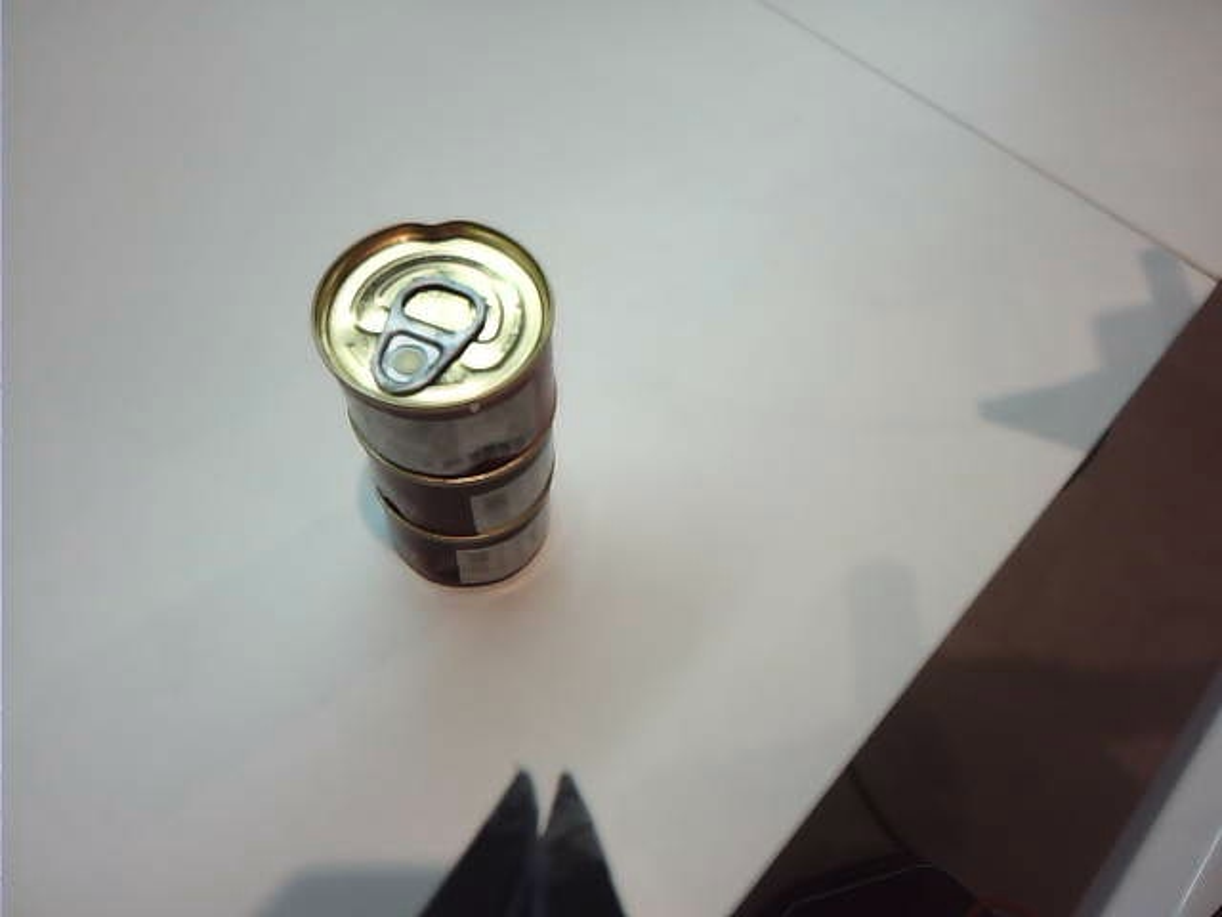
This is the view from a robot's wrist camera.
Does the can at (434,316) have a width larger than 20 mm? Yes
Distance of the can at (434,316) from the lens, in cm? 19.9
